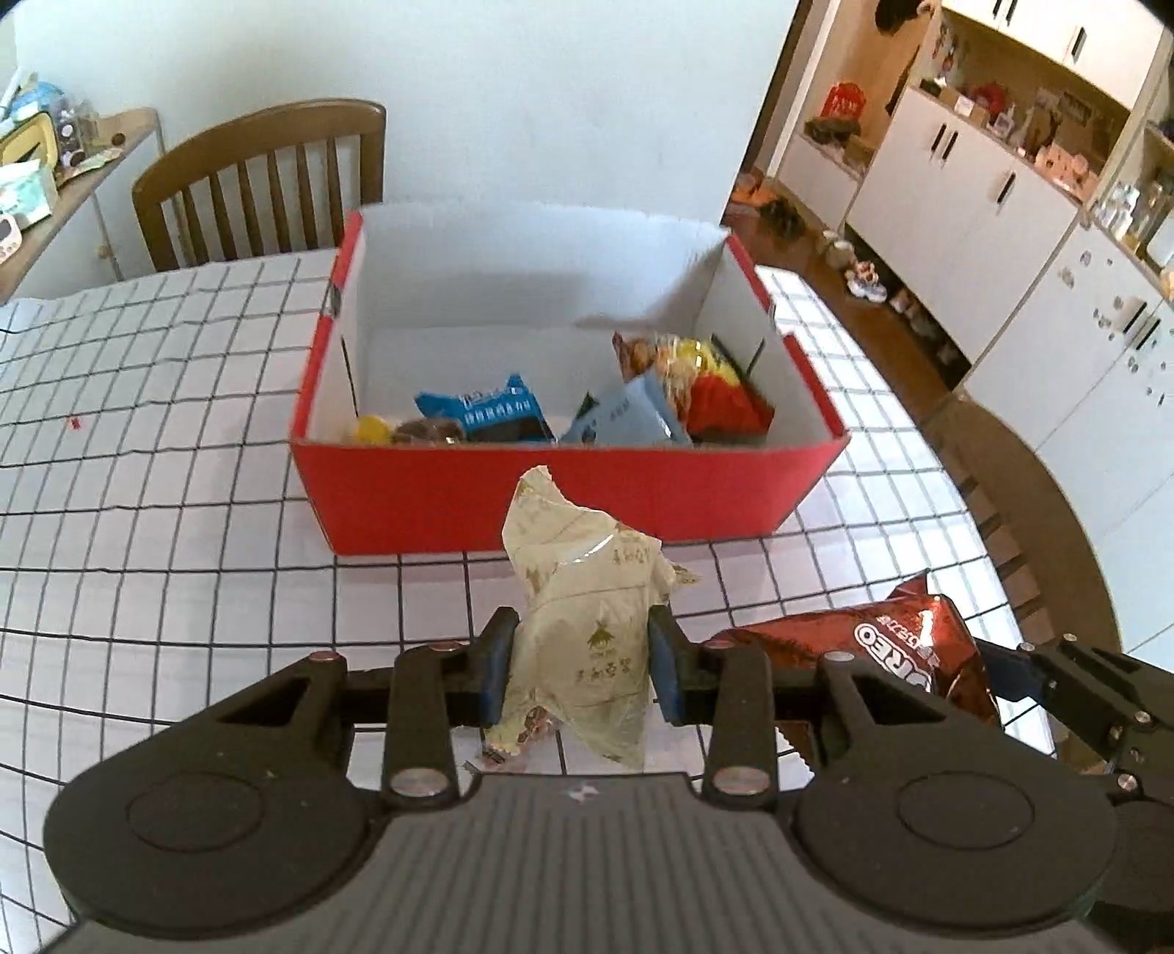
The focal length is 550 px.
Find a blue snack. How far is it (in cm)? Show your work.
Pixel: (507, 415)
Opposite edges: (419, 410), (539, 407)
Size in pixels = sqrt((539 - 419)**2 + (410 - 407)**2) = 120 px
Actual size ~ 7.4 cm
Distance from the camera = focal length * actual size / size in pixels = 550 * 7.4 / 120 = 33.9 cm
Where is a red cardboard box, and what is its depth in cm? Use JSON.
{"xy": [450, 299], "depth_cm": 39.6}
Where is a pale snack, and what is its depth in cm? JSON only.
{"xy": [593, 574], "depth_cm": 14.0}
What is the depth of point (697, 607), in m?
0.318
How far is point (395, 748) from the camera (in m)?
0.066
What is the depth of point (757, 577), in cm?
33.7
